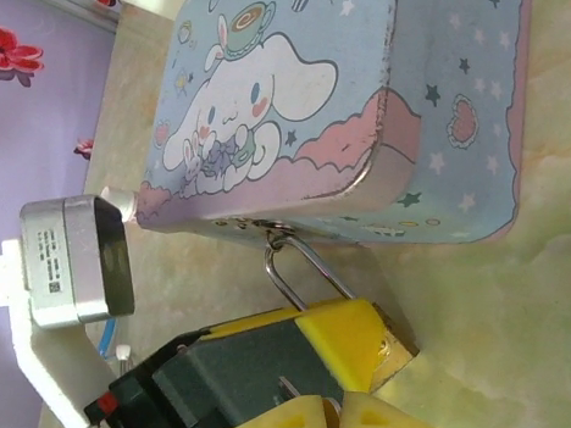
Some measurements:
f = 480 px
The distance from the camera to pixel [569, 178] is 6 in.
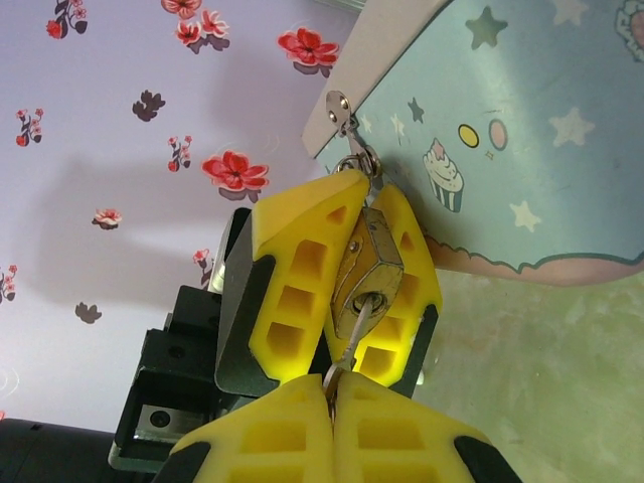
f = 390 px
The distance from the camera to pixel [281, 140] is 29 in.
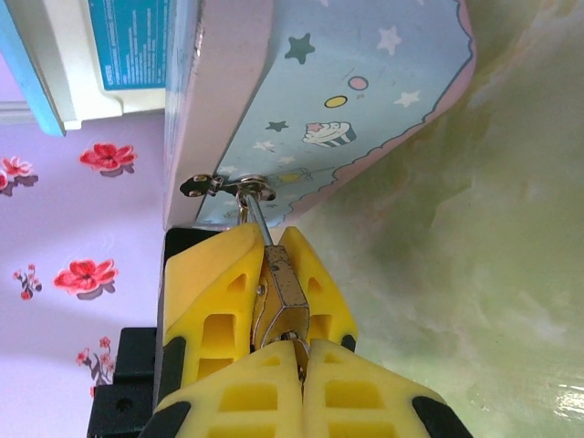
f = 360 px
The distance from the camera to pixel [342, 48] is 3 in.
